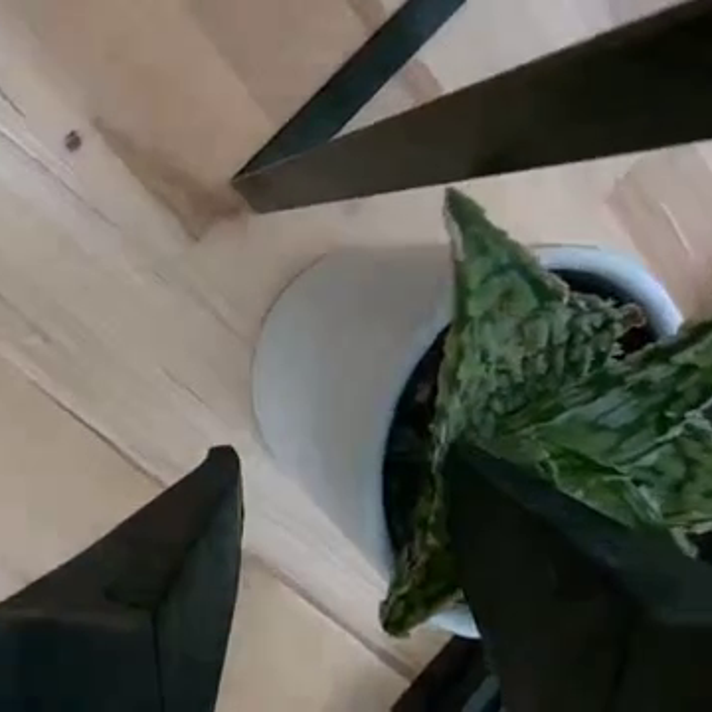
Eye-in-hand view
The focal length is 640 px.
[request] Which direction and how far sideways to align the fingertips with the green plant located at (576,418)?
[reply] 3.9 cm to the right, more or less.
